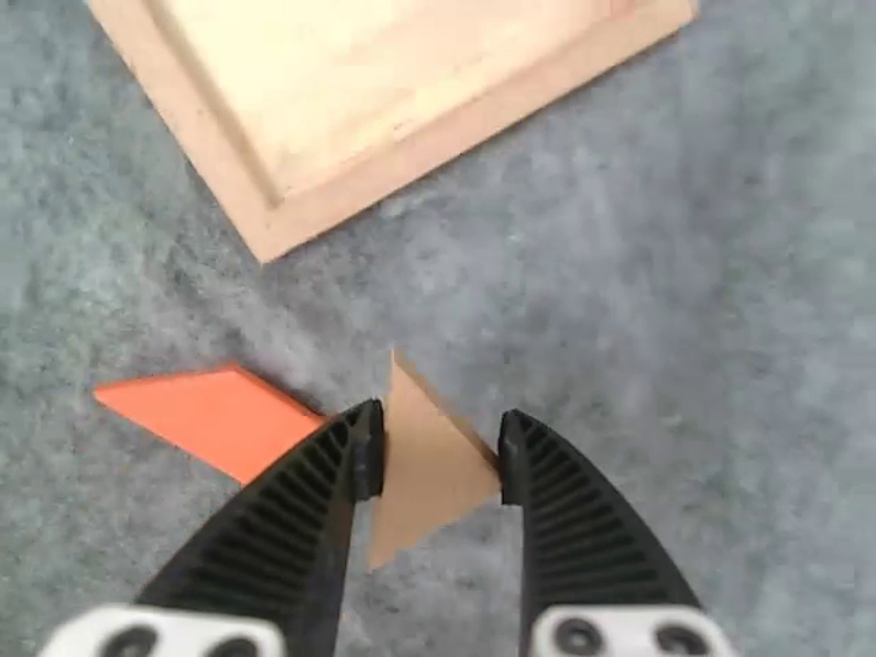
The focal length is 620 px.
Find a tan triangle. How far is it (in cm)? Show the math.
Location: (440, 475)
Edge pixels: (386, 461), (496, 473)
Size in pixels = √((496 - 386)² + (473 - 461)²) = 111 px
True size ≈ 2.2 cm
Distance from the camera = focal length × true size / size in pixels = 620 × 2.2 / 111 = 12.3 cm
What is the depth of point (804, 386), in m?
0.209
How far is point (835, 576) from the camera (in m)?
0.243
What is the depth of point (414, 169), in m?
0.155
